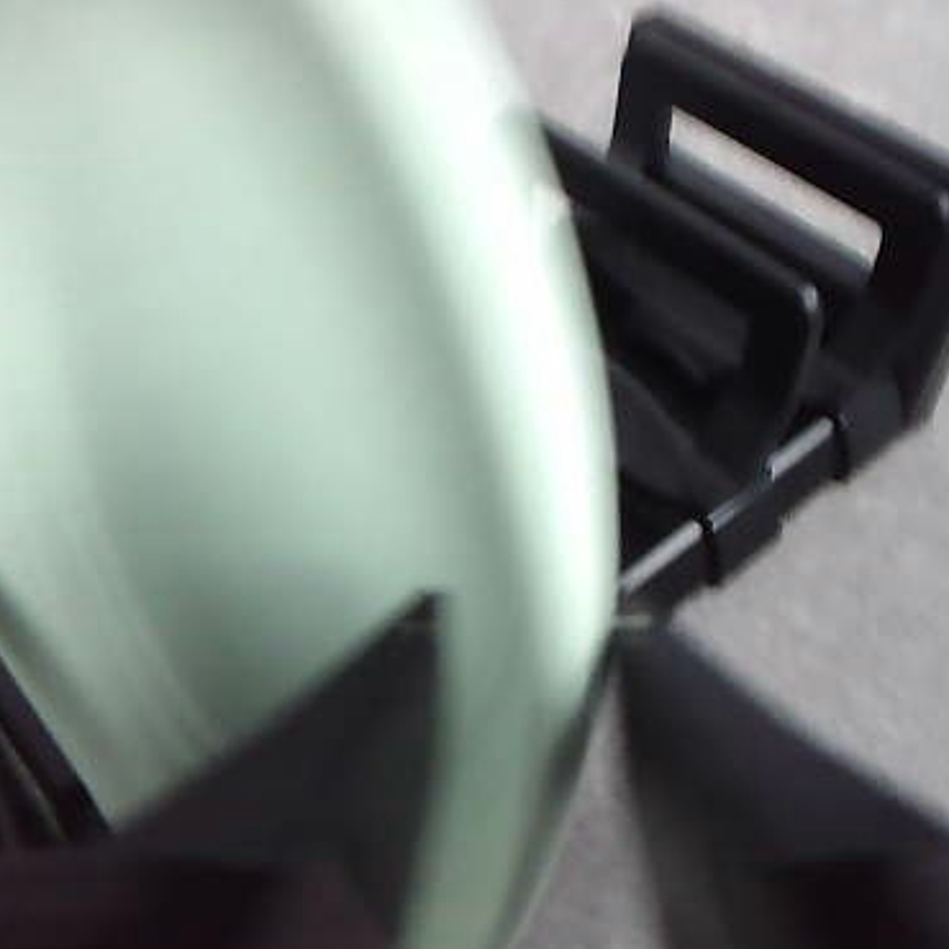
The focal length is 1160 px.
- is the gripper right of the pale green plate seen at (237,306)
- Yes.
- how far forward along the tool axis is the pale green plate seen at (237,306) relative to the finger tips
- ~3.4 cm.
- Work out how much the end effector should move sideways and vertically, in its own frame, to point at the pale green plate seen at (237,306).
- 3.8 cm to the left and 2.8 cm up.
